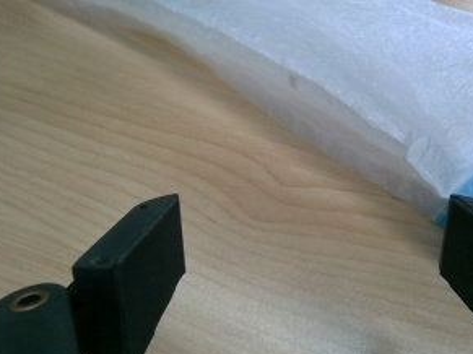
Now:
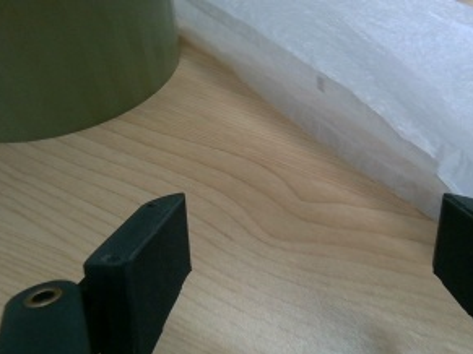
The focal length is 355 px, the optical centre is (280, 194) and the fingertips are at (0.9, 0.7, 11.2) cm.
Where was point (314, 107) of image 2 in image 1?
[289, 102]
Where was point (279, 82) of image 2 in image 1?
[254, 80]
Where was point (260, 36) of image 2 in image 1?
[233, 41]
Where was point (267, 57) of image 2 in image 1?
[241, 59]
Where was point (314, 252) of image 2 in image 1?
[293, 232]
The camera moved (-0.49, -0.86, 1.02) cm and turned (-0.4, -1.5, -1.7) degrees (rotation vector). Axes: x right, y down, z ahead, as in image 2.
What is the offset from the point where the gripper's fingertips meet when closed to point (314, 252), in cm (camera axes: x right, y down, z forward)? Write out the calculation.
Same point in image 1: (293, 232)
Lens distortion: small
With the camera's turn undone = (293, 232) rotated by (0.4, 1.5, 1.7) degrees = (301, 230)
Disparity in y = 230 - 252 = -22 px
Pixels from centre = 230 - 194 = 36 px
Depth = (focal length * move down - pixels from centre * move ahead) / disparity = (355 * (-0.86) - 36 * 1.02) / (-22) = (-305.3 - 36.72) / (-22) = -342.02 / (-22) = 15.5 cm
Right of the camera = (x - centre x) * depth / focal length = (314 - 280) * 15.5 / 355 = 1.5 cm
Down from the camera = (y - centre y) * depth / focal length = (252 - 194) * 15.5 / 355 = 2.5 cm
Offset = (right, down, depth) - fingertips = (1.5, 2.5, 15.5) - (0.9, 0.7, 11.2) = (0.6, 1.8, 4.3) cm
Is that point where the fingertips would close? no
